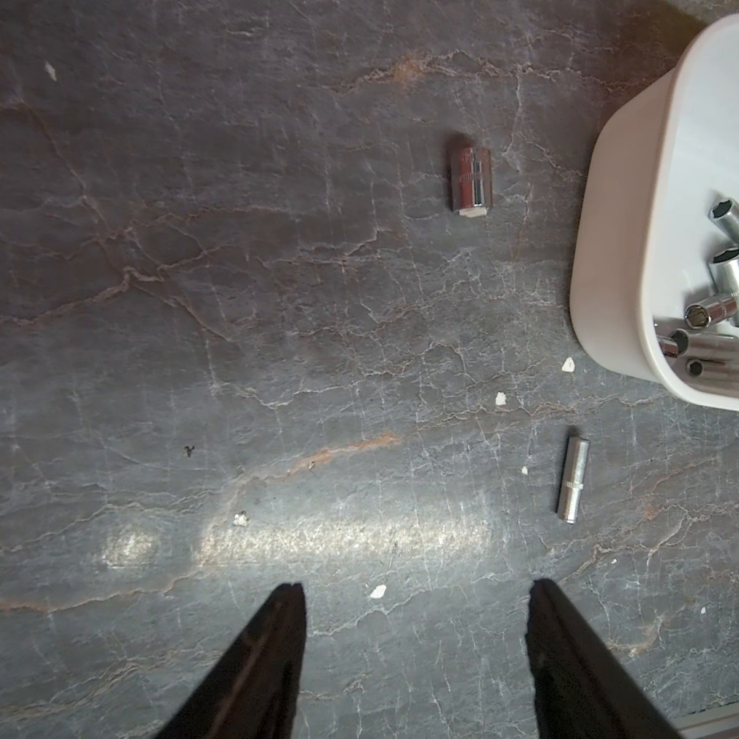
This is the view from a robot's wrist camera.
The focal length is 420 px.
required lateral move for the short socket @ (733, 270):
Right
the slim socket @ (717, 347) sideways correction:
Right by 191 mm
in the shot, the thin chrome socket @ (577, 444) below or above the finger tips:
Above
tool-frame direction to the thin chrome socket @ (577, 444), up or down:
Down
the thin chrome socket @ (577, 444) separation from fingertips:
175 mm
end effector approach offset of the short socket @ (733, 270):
193 mm
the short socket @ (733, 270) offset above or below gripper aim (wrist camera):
Up by 22 mm
